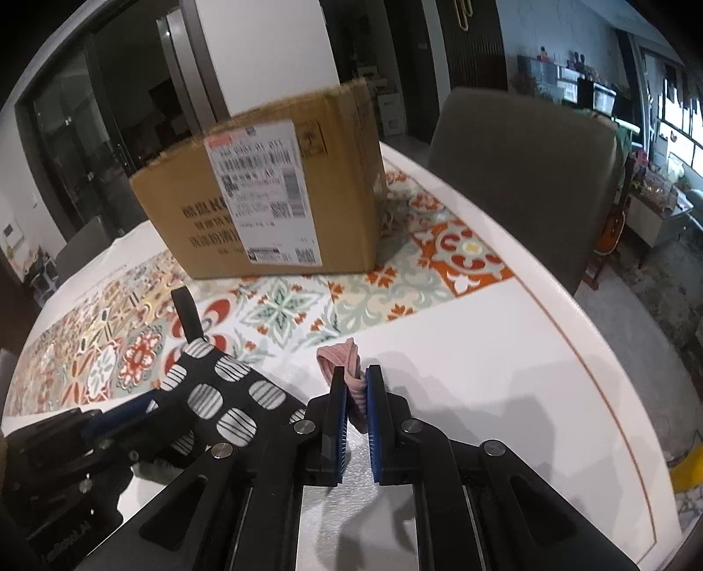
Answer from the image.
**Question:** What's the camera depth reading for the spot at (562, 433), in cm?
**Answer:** 11.3 centimeters

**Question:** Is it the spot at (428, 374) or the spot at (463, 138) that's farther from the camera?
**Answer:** the spot at (463, 138)

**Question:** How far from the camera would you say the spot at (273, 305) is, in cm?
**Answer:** 23.2 centimeters

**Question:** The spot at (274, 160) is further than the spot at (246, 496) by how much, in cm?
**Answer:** 10.3 centimeters

